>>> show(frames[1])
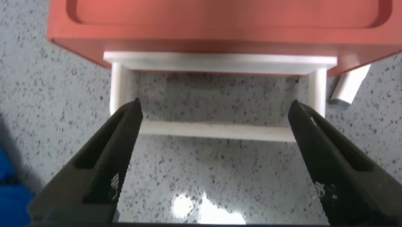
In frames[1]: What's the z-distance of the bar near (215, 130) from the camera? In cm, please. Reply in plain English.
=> From the lens, the bar near (215, 130) is about 13.8 centimeters away.
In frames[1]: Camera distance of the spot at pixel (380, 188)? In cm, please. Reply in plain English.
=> From the lens, the spot at pixel (380, 188) is about 6.7 centimeters away.
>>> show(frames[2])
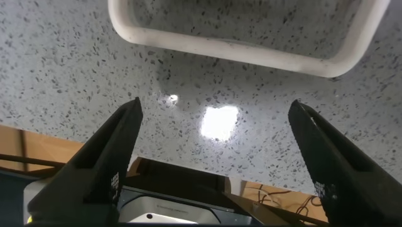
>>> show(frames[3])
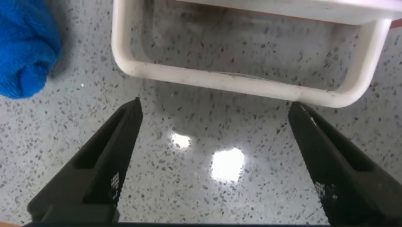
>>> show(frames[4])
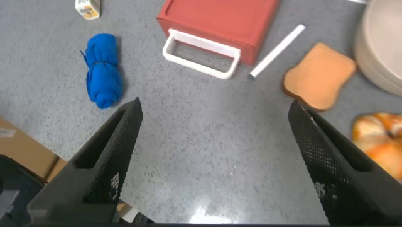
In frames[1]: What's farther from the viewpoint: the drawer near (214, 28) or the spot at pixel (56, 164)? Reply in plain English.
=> Depth comparison of the drawer near (214, 28) and the spot at pixel (56, 164): the farther is the spot at pixel (56, 164).
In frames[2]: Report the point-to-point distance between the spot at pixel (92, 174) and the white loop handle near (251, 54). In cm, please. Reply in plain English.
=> Taking depth into account, the spot at pixel (92, 174) and the white loop handle near (251, 54) are 10.0 centimeters apart.
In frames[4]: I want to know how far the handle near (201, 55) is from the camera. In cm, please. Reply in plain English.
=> The handle near (201, 55) lies at roughly 43.4 centimeters from the camera.
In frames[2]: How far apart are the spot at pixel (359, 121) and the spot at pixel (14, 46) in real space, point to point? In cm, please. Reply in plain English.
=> The segment joining the spot at pixel (359, 121) and the spot at pixel (14, 46) has a length of 28.3 centimeters.
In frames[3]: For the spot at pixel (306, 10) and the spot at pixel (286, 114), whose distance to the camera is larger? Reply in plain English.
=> Comparing how far the spot at pixel (306, 10) and the spot at pixel (286, 114) are from the camera, the farther is the spot at pixel (286, 114).
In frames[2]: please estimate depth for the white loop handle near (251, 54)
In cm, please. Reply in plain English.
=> The distance between the lens and the white loop handle near (251, 54) is 11.8 centimeters.
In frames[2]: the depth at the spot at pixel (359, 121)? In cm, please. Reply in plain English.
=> The distance between the lens and the spot at pixel (359, 121) is 16.5 centimeters.
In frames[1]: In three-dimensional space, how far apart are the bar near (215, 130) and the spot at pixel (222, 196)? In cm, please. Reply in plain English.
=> Taking depth into account, the bar near (215, 130) and the spot at pixel (222, 196) are 7.4 centimeters apart.
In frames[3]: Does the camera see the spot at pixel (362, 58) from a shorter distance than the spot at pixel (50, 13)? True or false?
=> True
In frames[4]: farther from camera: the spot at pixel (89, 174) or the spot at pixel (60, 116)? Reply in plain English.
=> Comparing the spot at pixel (60, 116) and the spot at pixel (89, 174), the more distant object is the spot at pixel (60, 116).
